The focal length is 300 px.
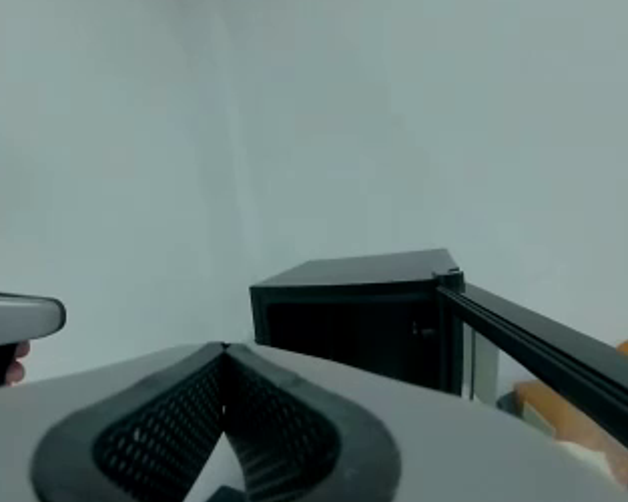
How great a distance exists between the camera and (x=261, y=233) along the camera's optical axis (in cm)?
93.5

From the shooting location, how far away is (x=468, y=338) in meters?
0.410

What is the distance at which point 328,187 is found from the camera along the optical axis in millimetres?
854

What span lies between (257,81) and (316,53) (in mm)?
207

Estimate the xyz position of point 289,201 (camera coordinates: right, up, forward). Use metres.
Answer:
(-0.069, 0.145, 0.893)

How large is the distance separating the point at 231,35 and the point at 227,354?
3.670ft

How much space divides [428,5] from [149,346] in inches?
47.49

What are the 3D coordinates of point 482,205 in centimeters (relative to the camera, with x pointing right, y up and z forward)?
(42.3, 10.0, 74.3)

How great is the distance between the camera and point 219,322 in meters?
0.979

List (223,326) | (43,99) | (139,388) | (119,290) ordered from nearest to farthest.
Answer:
1. (139,388)
2. (43,99)
3. (119,290)
4. (223,326)

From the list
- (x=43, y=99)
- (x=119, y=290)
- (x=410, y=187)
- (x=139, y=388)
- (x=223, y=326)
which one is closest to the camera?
(x=139, y=388)

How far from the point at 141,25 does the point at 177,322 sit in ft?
3.167

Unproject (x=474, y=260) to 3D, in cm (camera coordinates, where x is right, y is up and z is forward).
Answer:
(40.6, -3.0, 76.9)

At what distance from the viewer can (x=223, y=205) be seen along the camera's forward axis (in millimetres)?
920

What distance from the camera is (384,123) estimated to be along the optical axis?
2.561ft

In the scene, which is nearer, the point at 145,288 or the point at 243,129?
the point at 145,288

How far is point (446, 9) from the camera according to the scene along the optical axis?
67.0 cm

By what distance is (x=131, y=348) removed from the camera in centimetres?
67.0

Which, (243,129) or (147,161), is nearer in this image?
(147,161)

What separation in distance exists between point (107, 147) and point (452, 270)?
2.601 feet

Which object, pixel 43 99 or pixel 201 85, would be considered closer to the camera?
pixel 43 99

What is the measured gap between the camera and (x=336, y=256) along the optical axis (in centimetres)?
87.7

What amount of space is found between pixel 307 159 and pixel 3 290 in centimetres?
81.9
